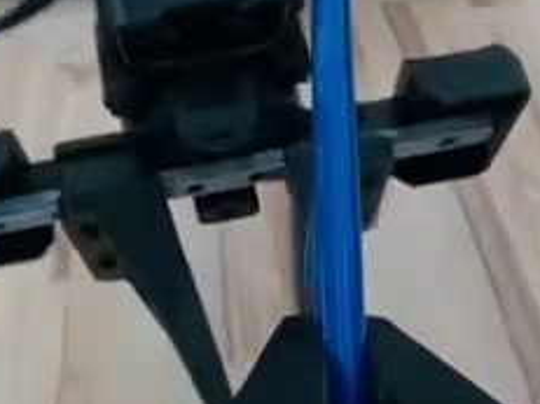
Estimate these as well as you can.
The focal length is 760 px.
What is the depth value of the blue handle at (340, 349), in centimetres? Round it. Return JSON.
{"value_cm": 9}
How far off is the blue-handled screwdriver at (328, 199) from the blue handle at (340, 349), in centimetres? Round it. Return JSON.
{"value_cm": 2}
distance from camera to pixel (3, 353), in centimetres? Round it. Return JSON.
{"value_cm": 34}
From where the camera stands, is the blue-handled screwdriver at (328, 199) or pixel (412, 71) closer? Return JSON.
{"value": "blue-handled screwdriver at (328, 199)"}
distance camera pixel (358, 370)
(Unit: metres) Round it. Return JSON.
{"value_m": 0.09}
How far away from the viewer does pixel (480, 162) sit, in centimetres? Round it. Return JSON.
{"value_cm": 25}
